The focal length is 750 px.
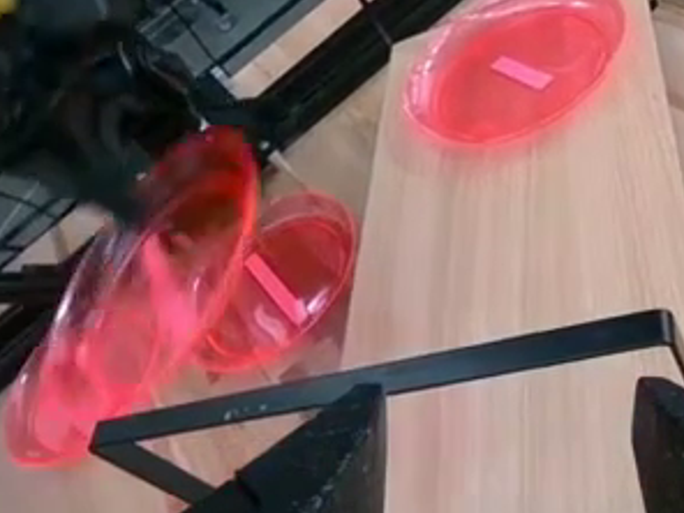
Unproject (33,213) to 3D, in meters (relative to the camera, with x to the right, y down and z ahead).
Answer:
(-0.336, -0.046, 0.882)

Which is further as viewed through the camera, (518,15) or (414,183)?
(518,15)

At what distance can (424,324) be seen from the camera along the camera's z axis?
1.331ft

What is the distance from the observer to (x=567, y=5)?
0.503 metres

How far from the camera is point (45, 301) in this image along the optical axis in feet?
2.218

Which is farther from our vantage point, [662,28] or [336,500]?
[662,28]

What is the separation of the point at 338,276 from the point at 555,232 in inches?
7.46

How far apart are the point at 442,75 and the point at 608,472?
0.318 meters

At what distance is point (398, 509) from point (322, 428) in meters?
0.278

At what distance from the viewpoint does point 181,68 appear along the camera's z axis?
2.128 ft

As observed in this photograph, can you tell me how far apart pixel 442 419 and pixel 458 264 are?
9.5 cm

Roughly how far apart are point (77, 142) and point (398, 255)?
190mm

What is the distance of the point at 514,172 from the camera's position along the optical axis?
440mm

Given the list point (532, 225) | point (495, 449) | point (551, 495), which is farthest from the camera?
point (532, 225)

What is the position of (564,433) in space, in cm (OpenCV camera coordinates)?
(9.9, 7.9, 32.1)

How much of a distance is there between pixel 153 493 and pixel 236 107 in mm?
355

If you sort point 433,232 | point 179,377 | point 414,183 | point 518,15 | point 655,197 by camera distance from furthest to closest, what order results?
point 179,377
point 518,15
point 414,183
point 433,232
point 655,197

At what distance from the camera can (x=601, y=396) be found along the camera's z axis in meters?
0.322

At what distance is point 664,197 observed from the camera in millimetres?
370

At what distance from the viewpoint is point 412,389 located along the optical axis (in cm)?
21.2

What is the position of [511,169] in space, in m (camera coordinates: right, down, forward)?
(0.103, -0.052, 0.443)

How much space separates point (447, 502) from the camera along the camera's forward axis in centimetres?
33.3

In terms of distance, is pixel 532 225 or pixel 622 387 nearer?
pixel 622 387
